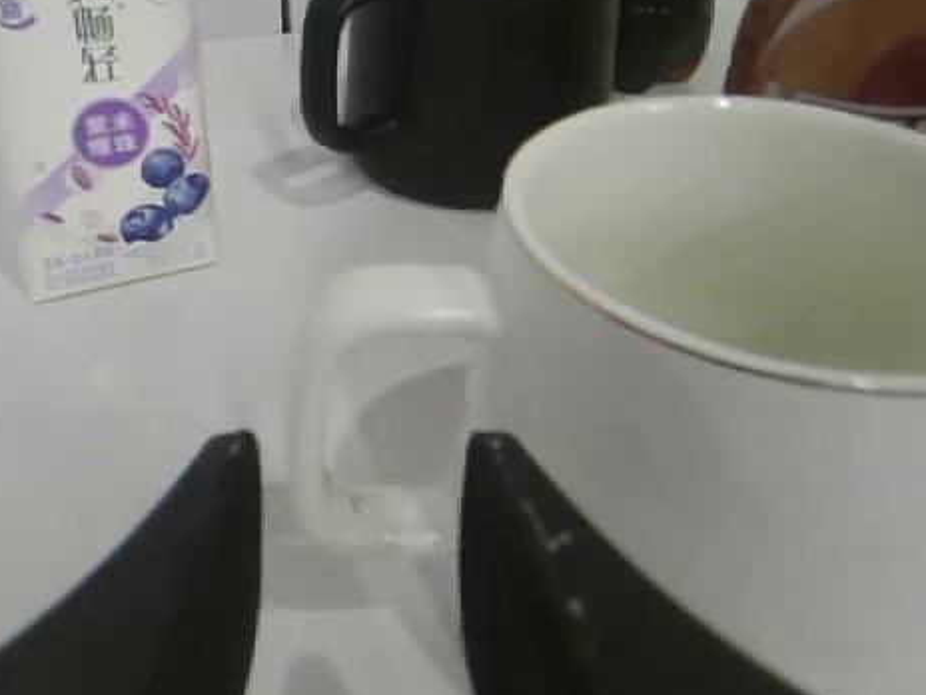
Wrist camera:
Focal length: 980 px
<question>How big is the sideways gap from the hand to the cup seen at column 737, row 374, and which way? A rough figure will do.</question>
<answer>4 centimetres right</answer>
